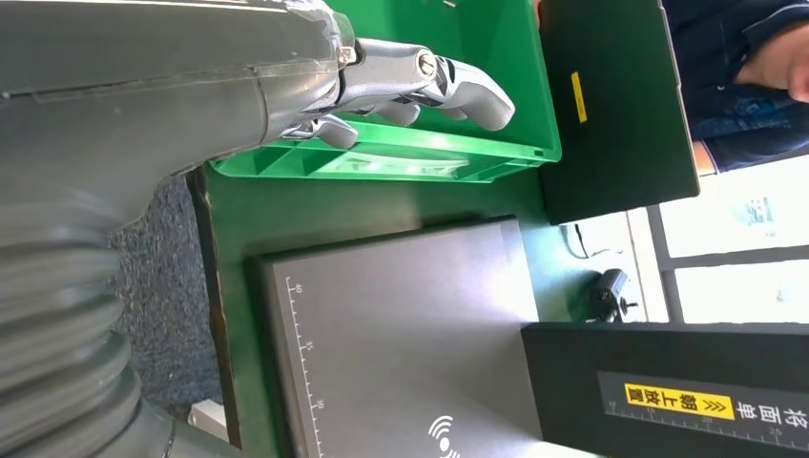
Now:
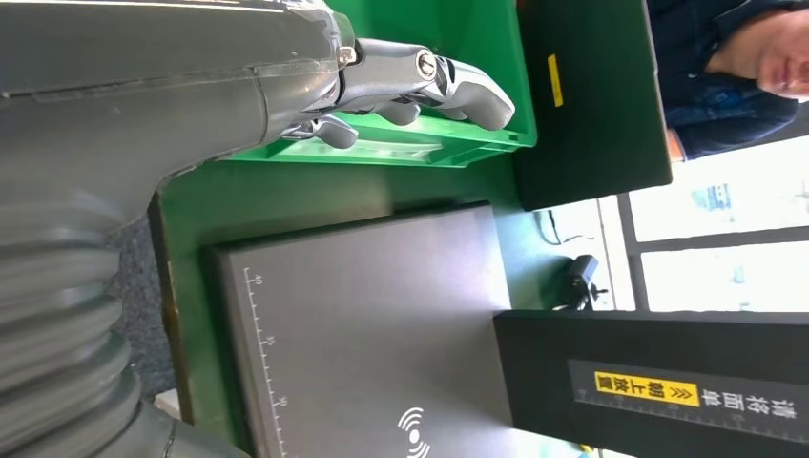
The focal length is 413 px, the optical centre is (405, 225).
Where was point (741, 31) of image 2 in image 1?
[771, 43]
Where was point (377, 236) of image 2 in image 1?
[407, 248]
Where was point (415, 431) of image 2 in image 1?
[445, 439]
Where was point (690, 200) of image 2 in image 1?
[727, 215]
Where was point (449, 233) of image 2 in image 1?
[477, 246]
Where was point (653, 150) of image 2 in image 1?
[678, 161]
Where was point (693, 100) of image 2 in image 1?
[722, 112]
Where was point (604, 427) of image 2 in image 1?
[635, 441]
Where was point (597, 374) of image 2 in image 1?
[627, 386]
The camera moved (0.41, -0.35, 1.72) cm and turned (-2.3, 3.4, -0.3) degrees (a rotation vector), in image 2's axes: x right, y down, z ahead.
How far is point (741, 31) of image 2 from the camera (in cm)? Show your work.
In image 1: (771, 43)
Lens distortion: small
Corrected for the turn = (771, 43) rotated by (2.3, -3.4, 0.3) degrees = (736, 34)
Parallax in x = 736 - 741 = -5 px, too small to triangulate
Depth by eye ≈ 71.9 cm
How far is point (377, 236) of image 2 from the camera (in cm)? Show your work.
In image 1: (407, 248)
Lens distortion: small
Corrected for the turn = (407, 248) rotated by (2.3, -3.4, 0.3) degrees = (382, 231)
Parallax in x = 382 - 377 = 5 px, too small to triangulate
Depth by eye ≈ 36.9 cm
